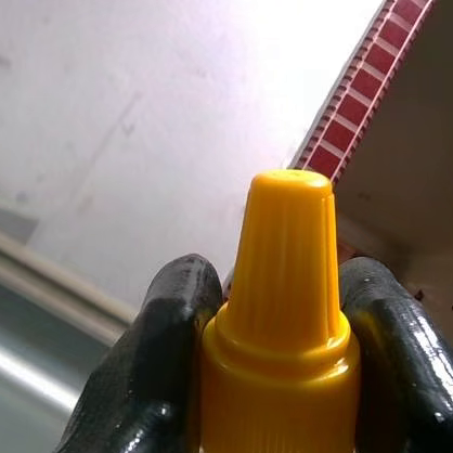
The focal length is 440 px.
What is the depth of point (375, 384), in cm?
6.9
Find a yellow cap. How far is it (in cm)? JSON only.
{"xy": [281, 349], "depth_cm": 6.6}
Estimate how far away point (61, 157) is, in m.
0.706
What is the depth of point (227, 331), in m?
0.070
